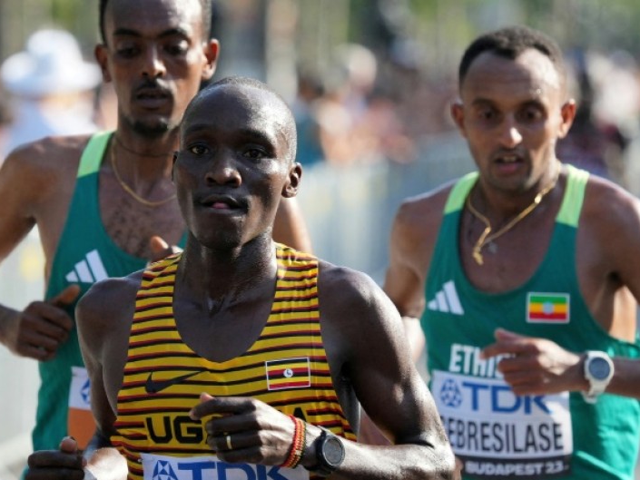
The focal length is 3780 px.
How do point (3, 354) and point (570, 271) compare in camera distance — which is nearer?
point (570, 271)

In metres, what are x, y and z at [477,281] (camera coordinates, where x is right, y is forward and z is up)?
(0.45, 10.81, -0.12)

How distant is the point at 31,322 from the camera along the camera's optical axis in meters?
9.97

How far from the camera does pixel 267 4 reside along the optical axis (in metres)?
44.6

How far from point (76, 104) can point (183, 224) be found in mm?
10543

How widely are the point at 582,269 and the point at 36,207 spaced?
1537mm

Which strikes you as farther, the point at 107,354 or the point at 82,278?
the point at 82,278

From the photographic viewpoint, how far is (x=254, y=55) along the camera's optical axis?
193 feet

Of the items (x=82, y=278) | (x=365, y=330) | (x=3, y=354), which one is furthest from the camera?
(x=3, y=354)

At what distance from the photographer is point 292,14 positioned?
2149 inches

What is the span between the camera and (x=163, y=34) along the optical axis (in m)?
10.1

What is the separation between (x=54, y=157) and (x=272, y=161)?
352cm

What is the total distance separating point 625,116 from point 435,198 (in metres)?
38.4

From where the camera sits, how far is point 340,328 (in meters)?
7.18

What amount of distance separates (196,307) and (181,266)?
18 centimetres

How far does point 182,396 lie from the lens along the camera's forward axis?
717cm

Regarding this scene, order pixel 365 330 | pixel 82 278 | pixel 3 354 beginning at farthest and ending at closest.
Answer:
pixel 3 354 → pixel 82 278 → pixel 365 330

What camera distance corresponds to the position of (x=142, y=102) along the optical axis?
10195 mm

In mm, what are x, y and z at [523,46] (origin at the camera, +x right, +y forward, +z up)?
(592, 11008, 563)

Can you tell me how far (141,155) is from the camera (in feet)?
34.2

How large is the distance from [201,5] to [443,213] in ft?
3.80

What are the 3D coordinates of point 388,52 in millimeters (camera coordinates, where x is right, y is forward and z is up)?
(966, 52939, 2631)

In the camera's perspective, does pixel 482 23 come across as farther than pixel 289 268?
Yes
